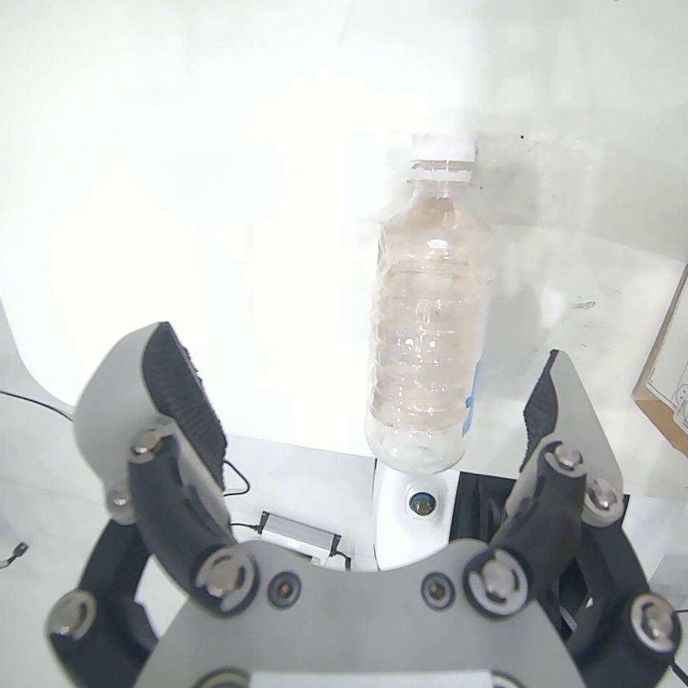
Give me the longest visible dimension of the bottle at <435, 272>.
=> 6.9 inches
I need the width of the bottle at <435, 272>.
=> 2.3 inches
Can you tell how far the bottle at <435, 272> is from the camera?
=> 6.8 inches
